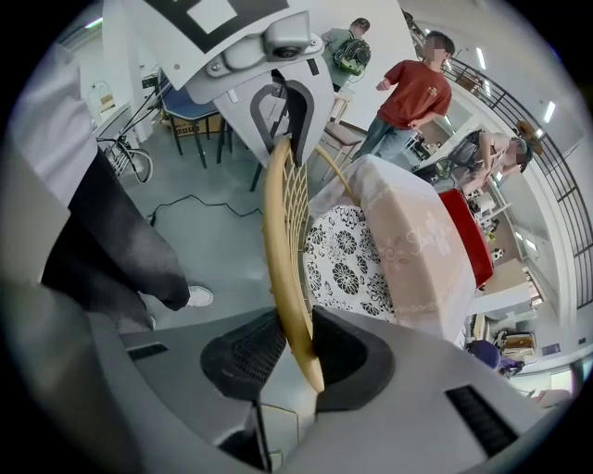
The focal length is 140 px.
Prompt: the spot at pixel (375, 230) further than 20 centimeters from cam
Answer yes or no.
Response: Yes.

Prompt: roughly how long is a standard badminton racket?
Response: a standard badminton racket is about 67 cm long.

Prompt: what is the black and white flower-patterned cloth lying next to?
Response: it's next to a pale pinkish cloth draped over something boxy.

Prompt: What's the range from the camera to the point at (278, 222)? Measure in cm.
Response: Maybe 10 centimeters.

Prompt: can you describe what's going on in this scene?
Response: a gripper with black fingertips is holding a curved, tan rim with woven netting in a bright indoor room. another gripper-like device with a camera is facing it from the top of the view. several people are around, and there are chairs, a bike and a railing in the background.

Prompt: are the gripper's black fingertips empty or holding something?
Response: holding something

